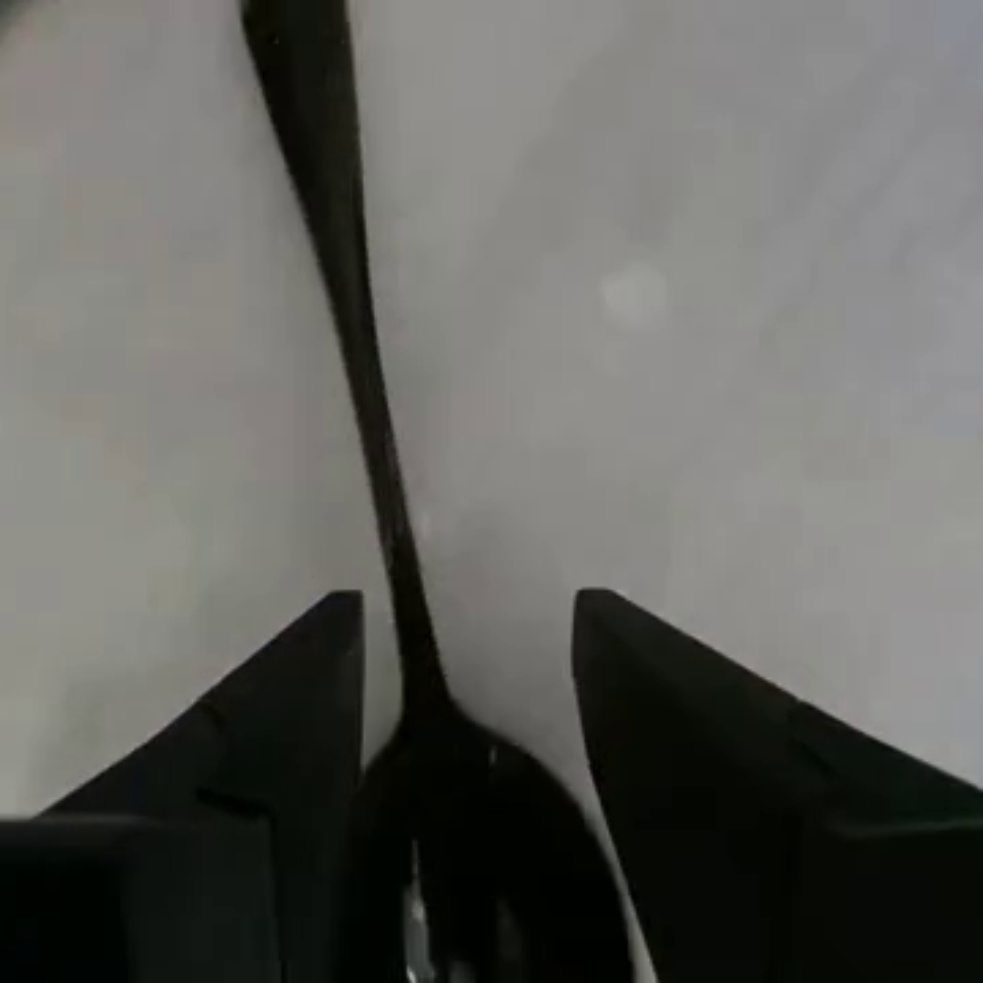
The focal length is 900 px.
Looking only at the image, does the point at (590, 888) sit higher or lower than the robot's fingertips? lower
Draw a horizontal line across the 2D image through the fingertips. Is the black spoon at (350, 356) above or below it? above
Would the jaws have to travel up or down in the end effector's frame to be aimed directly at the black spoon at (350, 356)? up
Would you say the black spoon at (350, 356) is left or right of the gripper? left
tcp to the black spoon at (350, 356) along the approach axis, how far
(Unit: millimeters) 39
